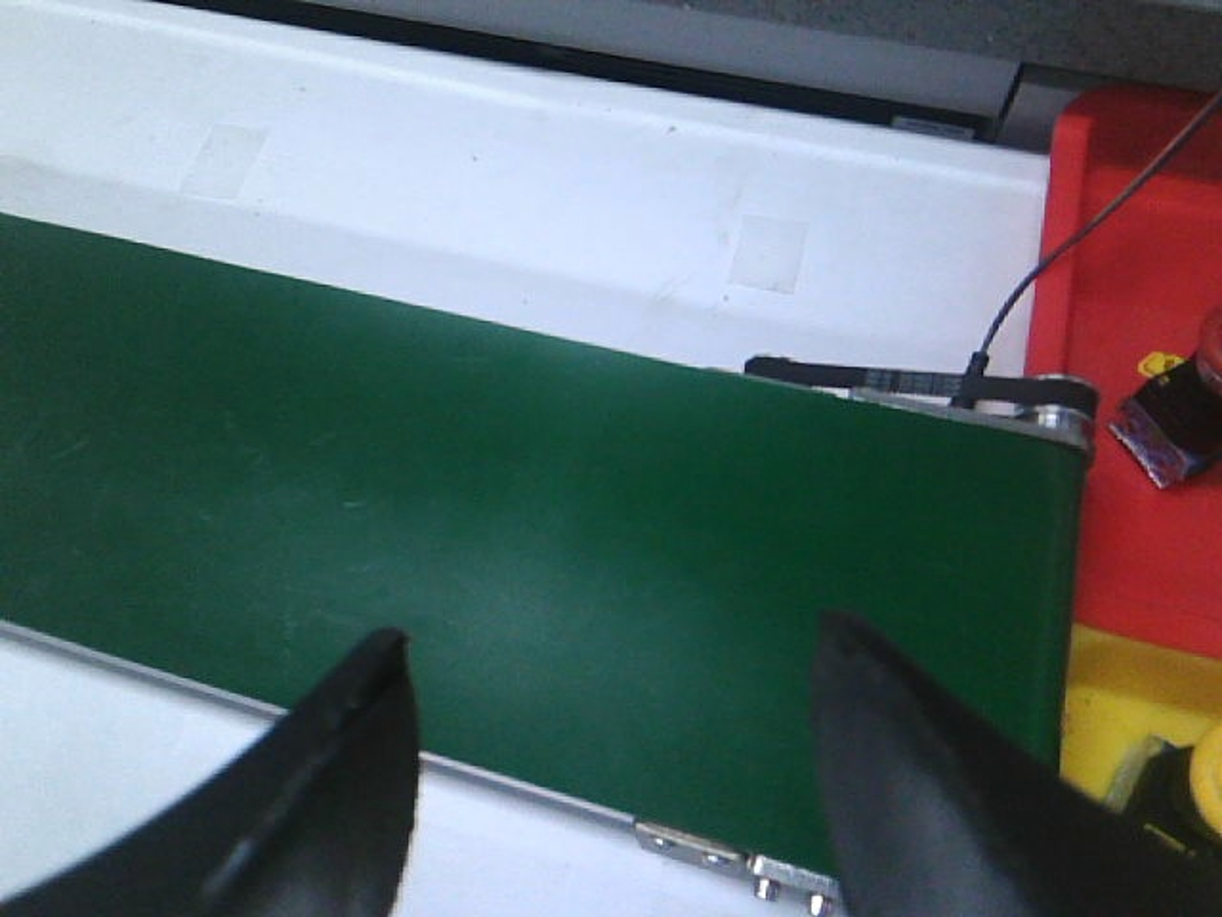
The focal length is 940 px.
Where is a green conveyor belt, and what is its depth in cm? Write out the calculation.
Location: (260, 467)
Edge pixels: (468, 761), (558, 341)
Span in pixels = √((558 − 468)² + (761 − 341)²) = 430 px
Actual span ≈ 14.3 cm
Depth = focal length × actual span / span in pixels = 940 × 14.3 / 430 = 31.3 cm
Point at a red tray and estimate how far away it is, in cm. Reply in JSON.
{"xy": [1138, 285], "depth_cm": 41.2}
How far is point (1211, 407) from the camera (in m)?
0.33
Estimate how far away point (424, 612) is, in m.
0.29
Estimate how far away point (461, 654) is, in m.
0.29
